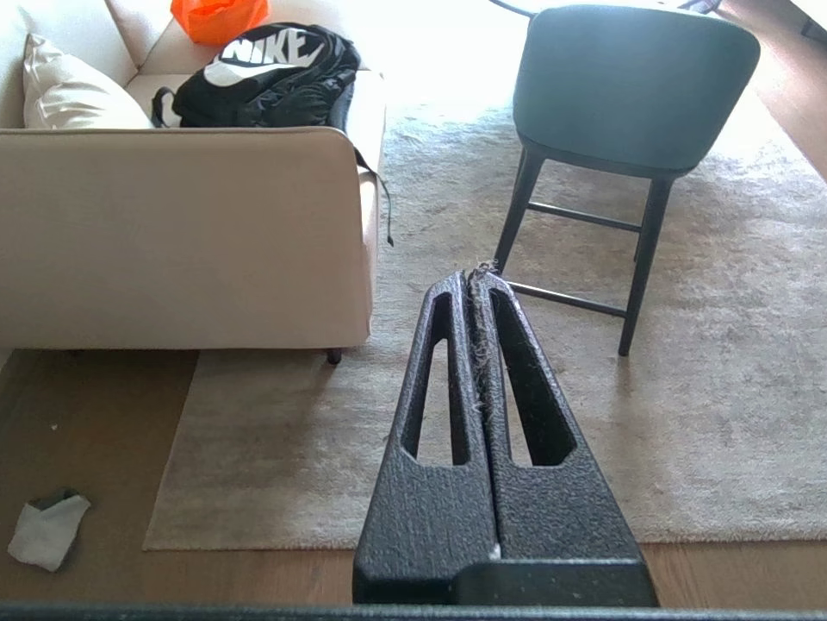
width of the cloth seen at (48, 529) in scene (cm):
11.5
